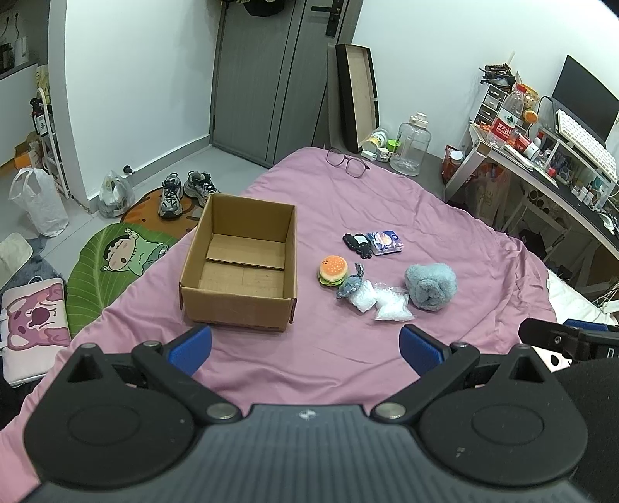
**Question:** Which is closer to where the photo was taken from, the burger plush seen at (334, 267) or the pink bedspread seen at (336, 355)?
**Answer:** The pink bedspread.

**Question:** Grasp planning: width of the burger plush seen at (334, 267)?
**Answer:** ~5.1 cm.

**Question:** What distance is there between the small grey plush seen at (351, 283) and the burger plush seen at (334, 267)?
**Answer:** ~5.0 cm.

**Question:** How far is the fluffy grey-blue plush seen at (430, 285) located from the pink bedspread seen at (336, 355)?
**Answer:** ~19.8 cm.

